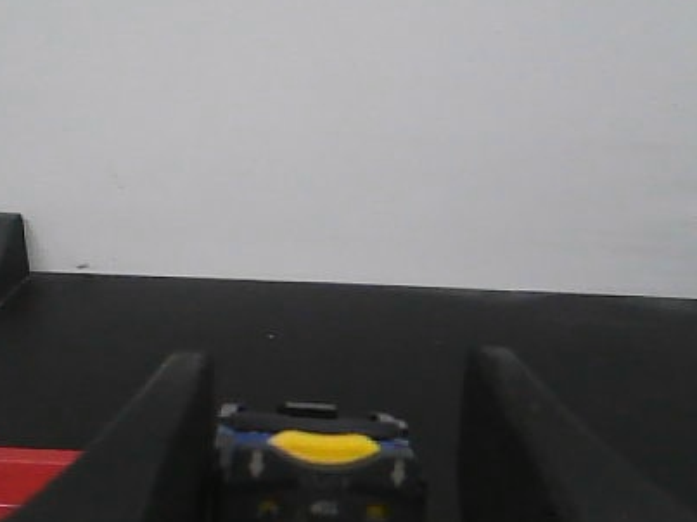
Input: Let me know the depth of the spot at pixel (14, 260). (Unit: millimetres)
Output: about 907 mm
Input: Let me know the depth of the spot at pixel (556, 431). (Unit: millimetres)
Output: about 98 mm
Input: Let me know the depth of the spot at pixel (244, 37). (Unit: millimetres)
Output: about 832 mm
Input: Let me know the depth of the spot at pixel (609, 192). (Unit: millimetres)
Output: about 887 mm
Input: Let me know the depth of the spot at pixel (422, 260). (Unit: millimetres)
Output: about 925 mm
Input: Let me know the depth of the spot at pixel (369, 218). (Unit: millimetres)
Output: about 909 mm
